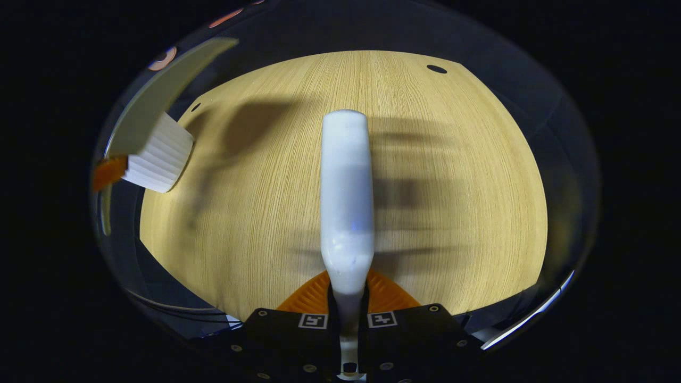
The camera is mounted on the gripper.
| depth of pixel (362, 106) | 20.8 cm |
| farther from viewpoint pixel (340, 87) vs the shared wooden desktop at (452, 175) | pixel (340, 87) |
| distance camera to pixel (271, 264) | 18.3 cm |
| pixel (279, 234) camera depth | 18.9 cm |
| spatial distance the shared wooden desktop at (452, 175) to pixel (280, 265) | 22.6 cm |
